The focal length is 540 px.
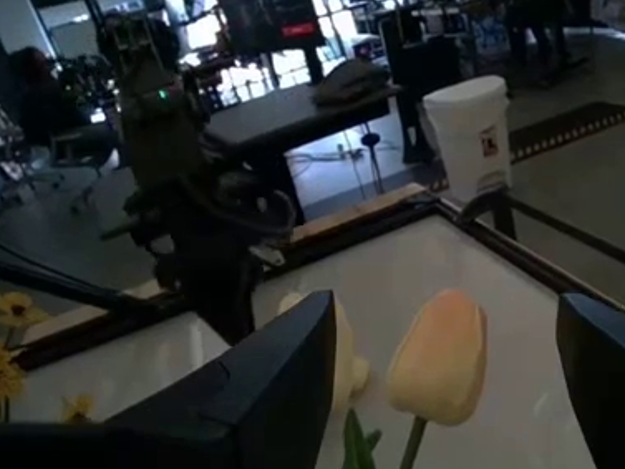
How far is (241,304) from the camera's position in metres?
0.496

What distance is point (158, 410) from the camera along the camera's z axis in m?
0.065

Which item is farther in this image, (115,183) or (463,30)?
(463,30)

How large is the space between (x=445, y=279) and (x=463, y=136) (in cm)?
222.6

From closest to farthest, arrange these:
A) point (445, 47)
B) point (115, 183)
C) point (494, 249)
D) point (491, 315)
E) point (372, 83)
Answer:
1. point (491, 315)
2. point (494, 249)
3. point (372, 83)
4. point (115, 183)
5. point (445, 47)

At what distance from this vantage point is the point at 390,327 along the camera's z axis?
69.1cm

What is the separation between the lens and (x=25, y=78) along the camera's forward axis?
480.1 centimetres

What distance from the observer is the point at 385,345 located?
663 millimetres

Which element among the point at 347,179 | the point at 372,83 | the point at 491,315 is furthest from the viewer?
the point at 347,179

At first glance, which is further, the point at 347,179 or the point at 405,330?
the point at 347,179

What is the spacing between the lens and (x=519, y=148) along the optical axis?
345.9cm

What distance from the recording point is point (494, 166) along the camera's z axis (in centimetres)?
291.0

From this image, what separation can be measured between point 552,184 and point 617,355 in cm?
308.8

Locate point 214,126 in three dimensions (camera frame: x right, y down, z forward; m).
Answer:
(-0.259, -0.295, 1.529)

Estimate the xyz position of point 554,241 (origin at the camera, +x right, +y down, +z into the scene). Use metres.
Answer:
(1.120, 0.032, 2.372)

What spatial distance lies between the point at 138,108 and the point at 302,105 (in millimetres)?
1026

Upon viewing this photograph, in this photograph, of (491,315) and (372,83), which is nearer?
(491,315)

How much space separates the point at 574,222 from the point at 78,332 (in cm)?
222.9

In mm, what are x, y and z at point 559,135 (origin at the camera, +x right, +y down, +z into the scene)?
(1678, -678, 3461)

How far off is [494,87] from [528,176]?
0.618 meters

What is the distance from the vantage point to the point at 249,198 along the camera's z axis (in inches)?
19.33

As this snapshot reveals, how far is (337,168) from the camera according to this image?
3856 millimetres

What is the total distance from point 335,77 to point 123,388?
949mm
